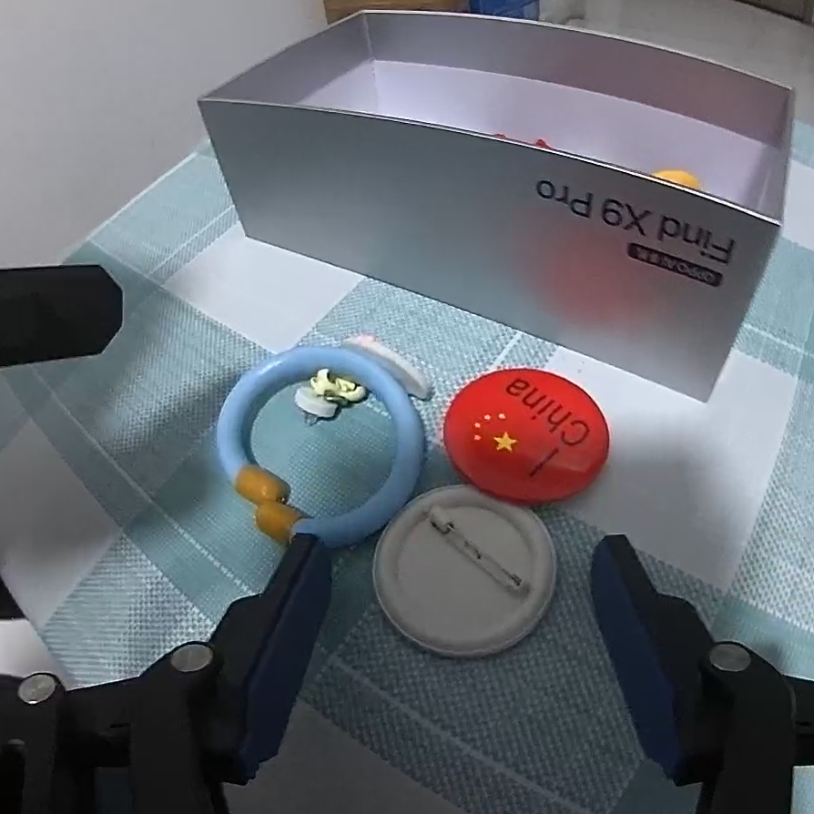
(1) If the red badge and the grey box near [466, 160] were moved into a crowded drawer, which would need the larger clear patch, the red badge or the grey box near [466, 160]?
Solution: the grey box
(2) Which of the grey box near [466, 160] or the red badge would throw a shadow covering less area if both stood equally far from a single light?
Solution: the red badge
